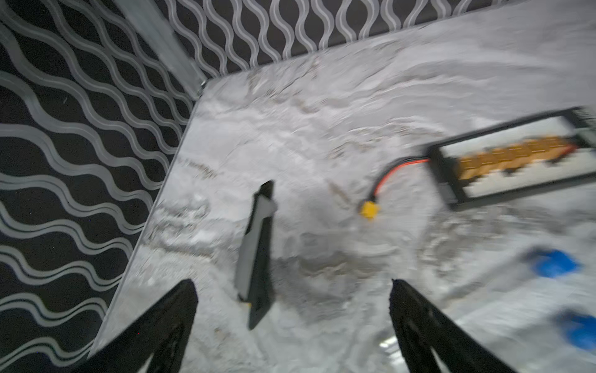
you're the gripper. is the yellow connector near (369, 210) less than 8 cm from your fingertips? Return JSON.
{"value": false}
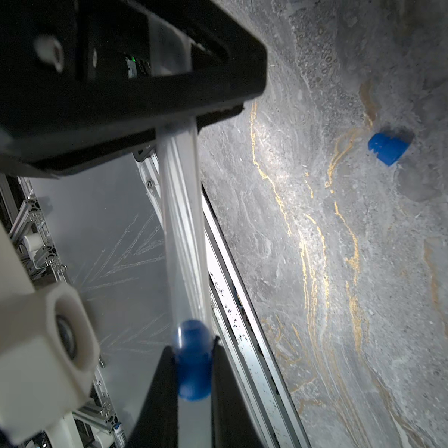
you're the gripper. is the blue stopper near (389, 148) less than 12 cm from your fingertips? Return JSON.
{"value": false}
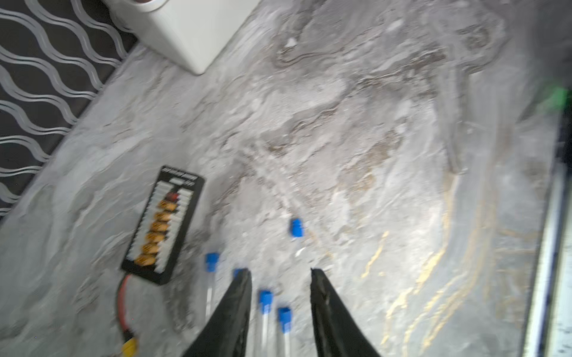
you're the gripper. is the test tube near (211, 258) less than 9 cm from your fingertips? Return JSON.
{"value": false}
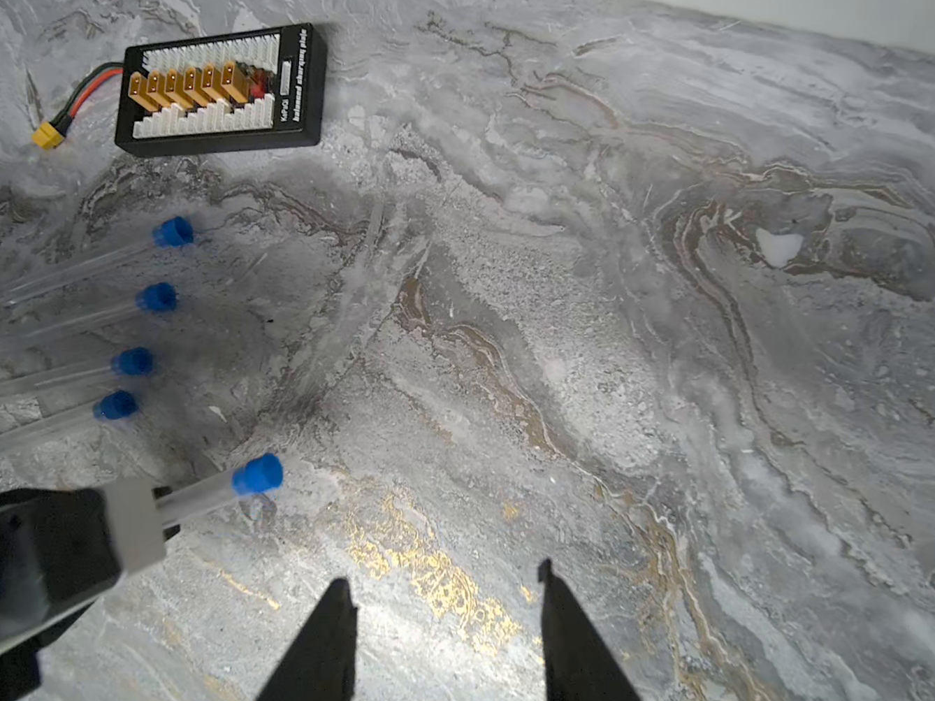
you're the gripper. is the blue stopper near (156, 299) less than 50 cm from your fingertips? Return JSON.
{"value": true}
